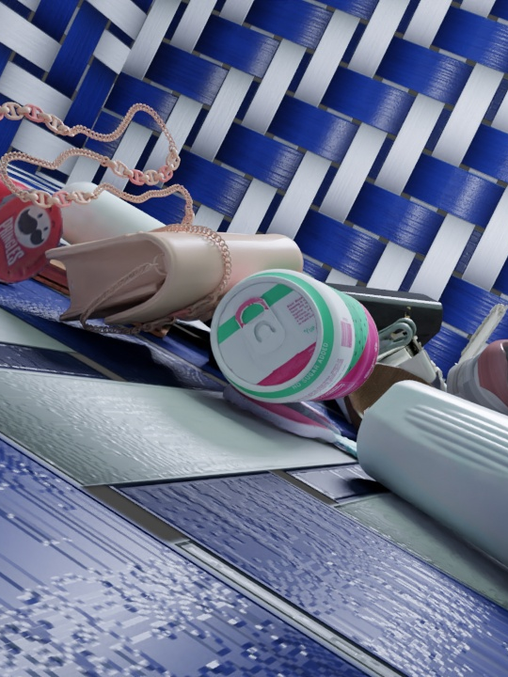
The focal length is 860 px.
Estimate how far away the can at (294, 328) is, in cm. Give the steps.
Endpoints: (210, 336), (379, 336)
Real size ≈ 12.1 cm
Apparent size = 379 - 210 = 169 px
Depth = focal length × real size / apparent size = 860 × 12.1 / 169 = 61.6 cm
